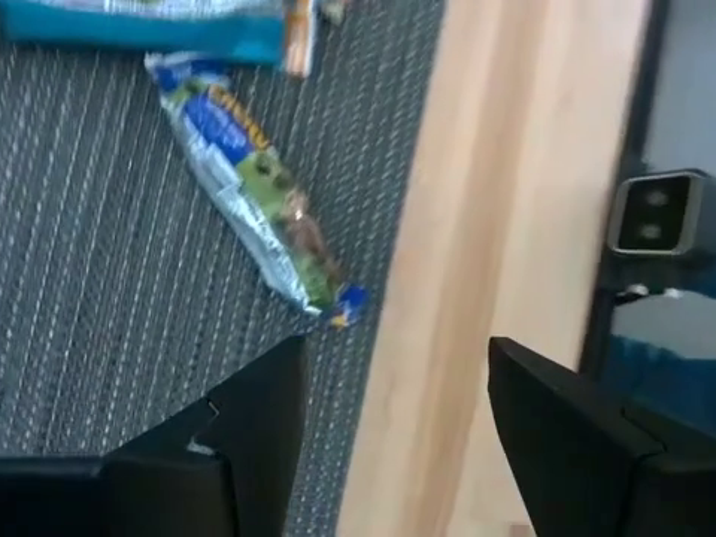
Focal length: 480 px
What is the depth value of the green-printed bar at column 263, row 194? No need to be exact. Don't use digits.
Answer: twenty centimetres
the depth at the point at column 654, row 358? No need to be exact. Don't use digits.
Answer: thirty centimetres
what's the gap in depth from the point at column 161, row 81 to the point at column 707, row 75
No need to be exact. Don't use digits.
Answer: twelve centimetres
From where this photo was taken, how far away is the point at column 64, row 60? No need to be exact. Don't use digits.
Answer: nineteen centimetres
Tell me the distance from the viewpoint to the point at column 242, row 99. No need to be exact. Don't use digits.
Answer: twenty-two centimetres
